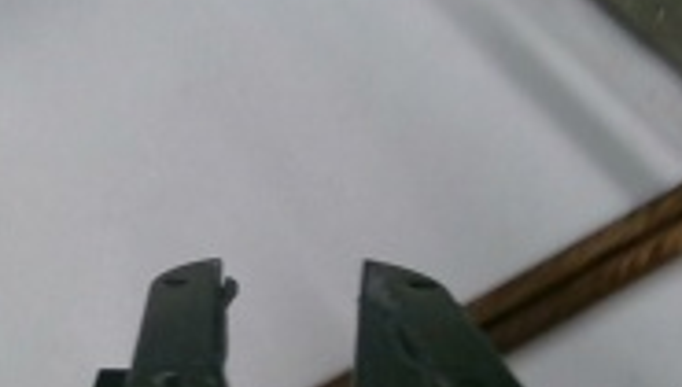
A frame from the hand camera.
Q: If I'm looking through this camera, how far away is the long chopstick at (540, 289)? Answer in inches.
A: 6.2 inches.
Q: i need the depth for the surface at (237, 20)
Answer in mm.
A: 203 millimetres.
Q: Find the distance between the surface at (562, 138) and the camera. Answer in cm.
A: 18.5 centimetres.
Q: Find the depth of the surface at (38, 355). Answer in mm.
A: 153 millimetres.
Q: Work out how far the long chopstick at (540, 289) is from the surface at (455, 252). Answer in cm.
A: 1.9 centimetres.
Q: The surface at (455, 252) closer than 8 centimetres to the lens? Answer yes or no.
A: No.
